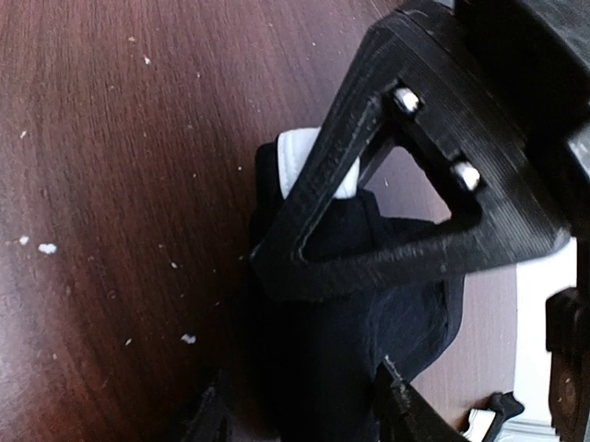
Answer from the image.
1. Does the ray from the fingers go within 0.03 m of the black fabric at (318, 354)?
yes
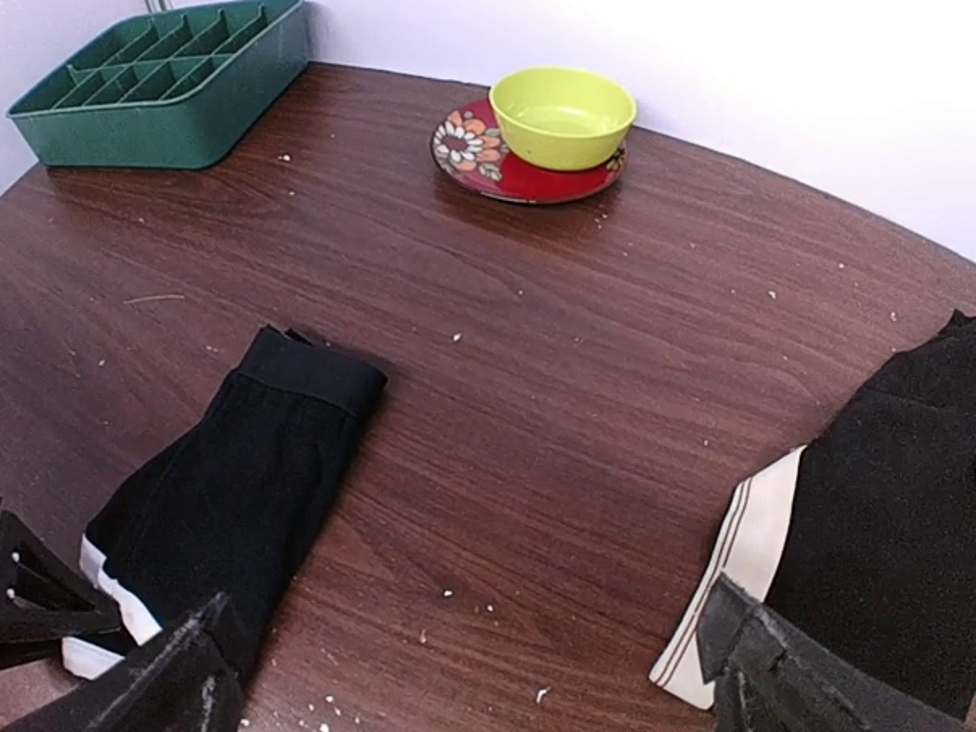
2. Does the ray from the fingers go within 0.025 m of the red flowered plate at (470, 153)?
no
